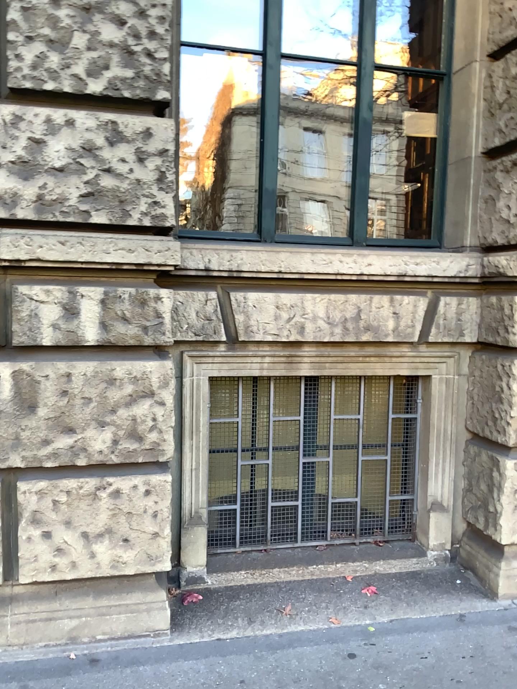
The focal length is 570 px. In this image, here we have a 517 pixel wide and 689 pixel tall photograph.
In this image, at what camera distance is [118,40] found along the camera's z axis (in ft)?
7.58

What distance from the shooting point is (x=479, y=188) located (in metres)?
3.10

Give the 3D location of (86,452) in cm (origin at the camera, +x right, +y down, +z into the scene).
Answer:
(-73, 49, 244)

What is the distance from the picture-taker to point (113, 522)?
248 centimetres

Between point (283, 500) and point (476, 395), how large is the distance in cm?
123

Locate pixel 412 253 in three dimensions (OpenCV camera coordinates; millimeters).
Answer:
(818, -444, 3025)

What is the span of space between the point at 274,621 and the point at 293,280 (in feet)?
5.40

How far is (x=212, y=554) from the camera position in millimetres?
3100

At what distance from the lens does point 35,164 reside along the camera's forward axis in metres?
2.29

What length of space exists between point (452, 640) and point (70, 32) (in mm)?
3082

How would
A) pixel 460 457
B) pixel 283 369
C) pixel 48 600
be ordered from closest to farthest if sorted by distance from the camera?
pixel 48 600 < pixel 283 369 < pixel 460 457

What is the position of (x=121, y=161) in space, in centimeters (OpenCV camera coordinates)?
(-56, -72, 235)

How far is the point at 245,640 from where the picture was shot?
2.57 meters

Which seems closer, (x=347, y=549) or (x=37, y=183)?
(x=37, y=183)

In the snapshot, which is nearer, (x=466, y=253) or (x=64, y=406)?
(x=64, y=406)

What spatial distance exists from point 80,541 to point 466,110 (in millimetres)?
2937

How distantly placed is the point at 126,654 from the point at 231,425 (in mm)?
1168

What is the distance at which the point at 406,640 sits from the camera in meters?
2.60

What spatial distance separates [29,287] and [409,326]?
74.5 inches

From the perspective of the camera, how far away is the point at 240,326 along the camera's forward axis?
2.87m

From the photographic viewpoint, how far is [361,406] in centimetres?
322

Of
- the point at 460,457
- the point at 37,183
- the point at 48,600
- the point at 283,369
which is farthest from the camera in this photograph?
the point at 460,457
